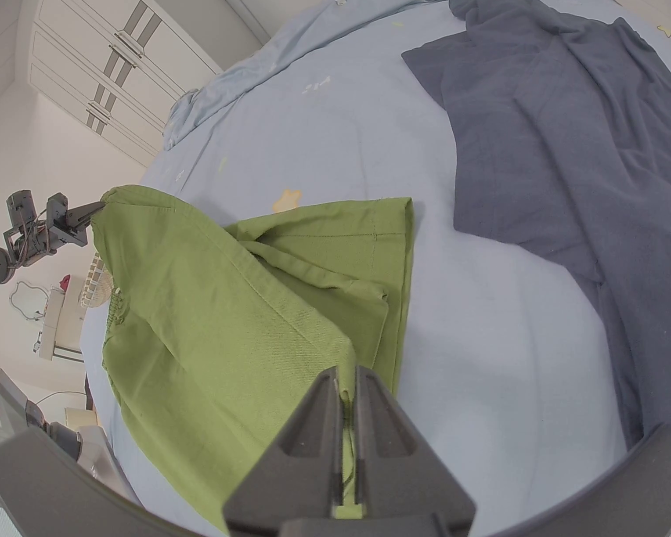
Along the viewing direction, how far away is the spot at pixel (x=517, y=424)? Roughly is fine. 77 mm.
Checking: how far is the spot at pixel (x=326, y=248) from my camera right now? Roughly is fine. 159 mm.
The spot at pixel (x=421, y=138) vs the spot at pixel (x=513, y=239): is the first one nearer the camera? No.
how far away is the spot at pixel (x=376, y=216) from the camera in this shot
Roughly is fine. 140 mm.
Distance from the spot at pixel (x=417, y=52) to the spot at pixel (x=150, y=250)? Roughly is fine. 403 mm.
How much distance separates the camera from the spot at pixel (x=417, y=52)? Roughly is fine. 199 mm.
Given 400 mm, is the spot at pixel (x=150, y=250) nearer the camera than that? Yes.
